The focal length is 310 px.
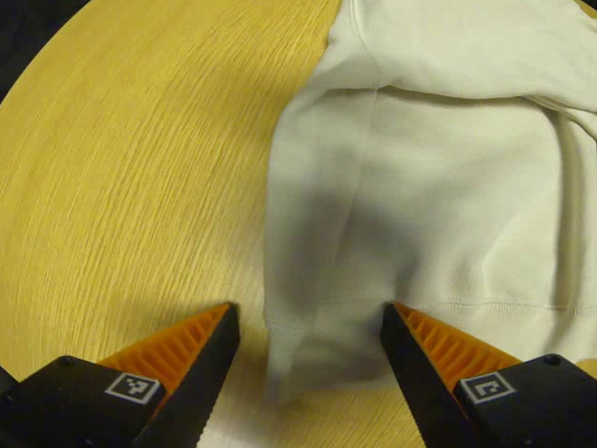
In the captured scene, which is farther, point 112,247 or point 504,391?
point 112,247

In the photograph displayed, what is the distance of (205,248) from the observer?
16.0cm

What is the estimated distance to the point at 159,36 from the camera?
0.165 meters

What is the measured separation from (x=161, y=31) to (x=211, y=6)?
0.141 ft

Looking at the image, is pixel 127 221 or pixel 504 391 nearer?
pixel 504 391

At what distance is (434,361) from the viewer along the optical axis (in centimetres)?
9.2

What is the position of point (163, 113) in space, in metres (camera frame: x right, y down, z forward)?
(-0.083, -0.073, 0.163)

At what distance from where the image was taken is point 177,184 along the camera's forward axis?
6.35 inches

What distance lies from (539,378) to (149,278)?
0.186 m

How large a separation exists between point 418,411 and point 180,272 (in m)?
0.139

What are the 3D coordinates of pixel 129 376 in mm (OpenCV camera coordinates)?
(-53, 56, 74)

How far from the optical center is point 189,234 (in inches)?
6.32

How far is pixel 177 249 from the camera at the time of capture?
0.160 metres

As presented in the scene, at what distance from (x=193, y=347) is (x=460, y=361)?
10.0cm

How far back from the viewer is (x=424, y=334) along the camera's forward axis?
112 millimetres

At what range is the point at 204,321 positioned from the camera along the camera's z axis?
0.136 meters

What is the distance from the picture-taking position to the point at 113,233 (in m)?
0.161

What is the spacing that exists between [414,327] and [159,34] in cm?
25.9

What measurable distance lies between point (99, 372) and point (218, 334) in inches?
2.45

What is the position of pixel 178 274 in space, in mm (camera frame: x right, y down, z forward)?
(-66, 33, 160)
